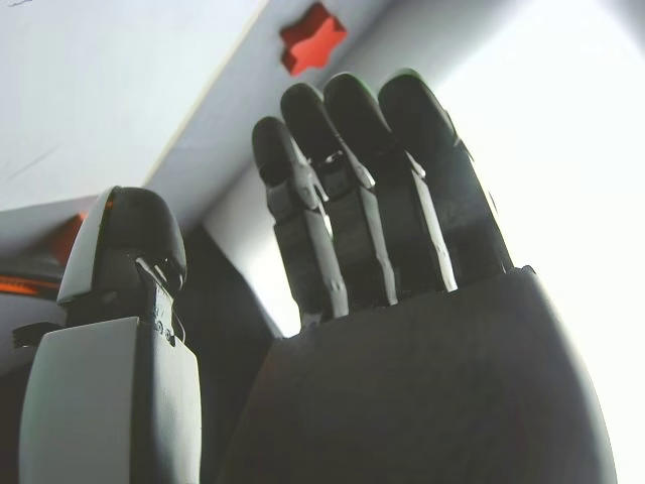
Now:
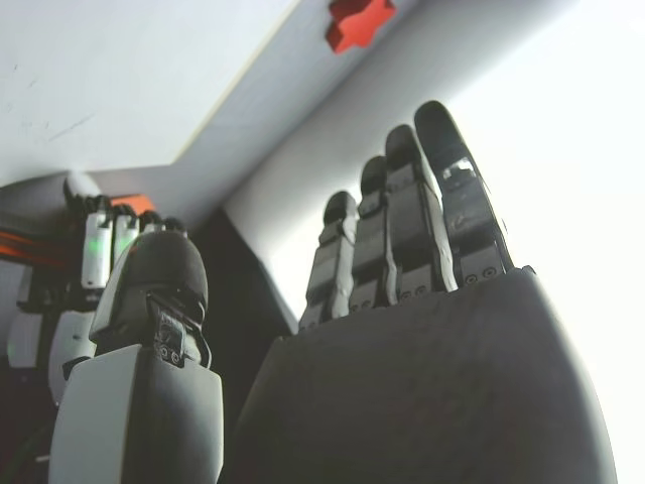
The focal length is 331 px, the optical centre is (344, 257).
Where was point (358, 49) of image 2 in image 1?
[314, 71]
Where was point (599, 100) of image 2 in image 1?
[548, 107]
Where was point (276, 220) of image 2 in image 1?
[254, 233]
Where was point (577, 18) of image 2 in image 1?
[522, 31]
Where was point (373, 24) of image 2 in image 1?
[326, 47]
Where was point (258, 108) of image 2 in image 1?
[223, 129]
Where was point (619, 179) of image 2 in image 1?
[573, 181]
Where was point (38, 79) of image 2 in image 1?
out of view
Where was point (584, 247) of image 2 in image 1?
[545, 247]
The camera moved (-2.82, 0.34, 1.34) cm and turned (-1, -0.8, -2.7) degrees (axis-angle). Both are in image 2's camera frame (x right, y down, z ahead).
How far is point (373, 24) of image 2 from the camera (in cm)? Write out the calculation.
Same point in image 1: (326, 47)
Lens distortion: small
With the camera's turn undone = (326, 47) rotated by (1, 0.8, 2.7) degrees = (341, 38)
Shift in x = 341 − 373 = -32 px
Pixels from centre = 341 − 344 = -3 px
Depth = (focal length × move right − pixels from centre × move ahead) ÷ shift = (331 × (-2.82) − (-3) × 1.34) ÷ (-32) = (-933.42 − (-4.02)) ÷ (-32) = -929.4 ÷ (-32) = 29.0 cm
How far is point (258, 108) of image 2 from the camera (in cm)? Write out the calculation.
Same point in image 1: (223, 129)
Lens distortion: small
With the camera's turn undone = (223, 129) rotated by (1, 0.8, 2.7) degrees = (234, 117)
Shift in x = 234 − 258 = -24 px
Pixels from centre = 234 − 344 = -110 px
Depth = (focal length × move right − pixels from centre × move ahead) ÷ shift = (331 × (-2.82) − (-110) × 1.34) ÷ (-24) = (-933.42 − (-147.4)) ÷ (-24) = -786.02 ÷ (-24) = 32.8 cm
